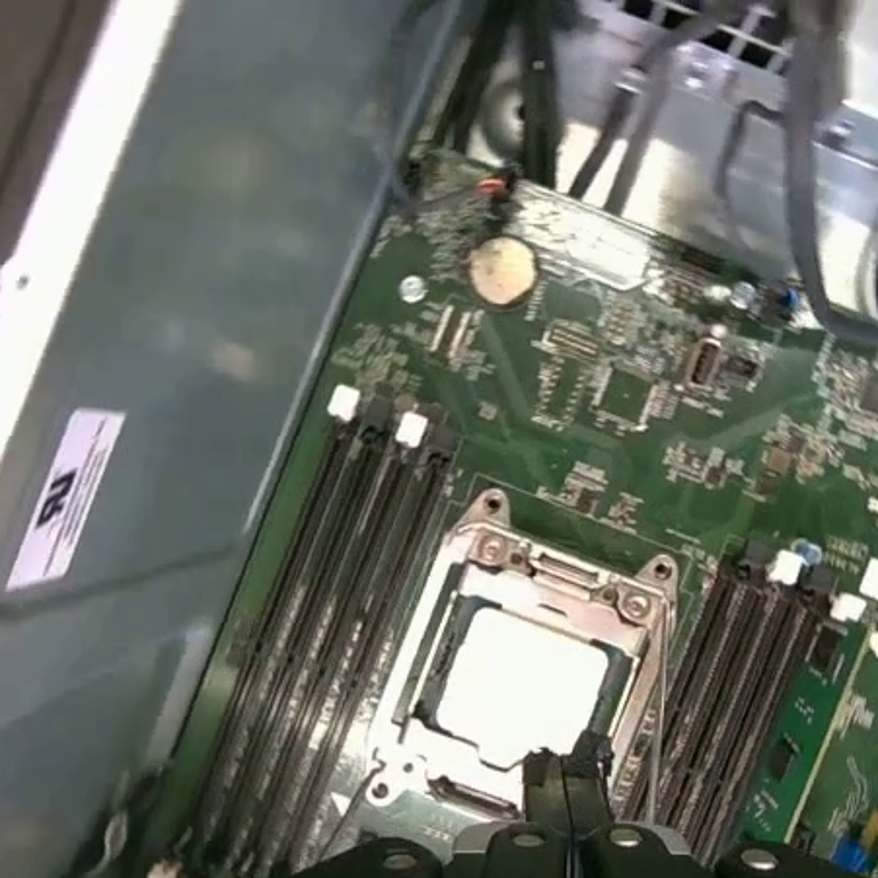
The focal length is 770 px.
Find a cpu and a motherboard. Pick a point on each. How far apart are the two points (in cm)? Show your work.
Cpu: at (514, 682), depth ≈ 23.0 cm
Motherboard: at (674, 448), depth ≈ 23.9 cm
Offset across the image ≈ 8.6 cm
Depth offset = 23.9 − 23.0 = 0.9 cm
Straight-line distance = √(offset across the image² + depth offset²) = √(8.6² + 0.9²) = 8.6 cm
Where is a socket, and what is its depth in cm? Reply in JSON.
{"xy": [538, 569], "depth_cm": 23.2}
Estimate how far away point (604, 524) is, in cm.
23.9
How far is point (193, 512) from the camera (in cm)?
18.3
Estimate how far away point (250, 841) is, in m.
0.23
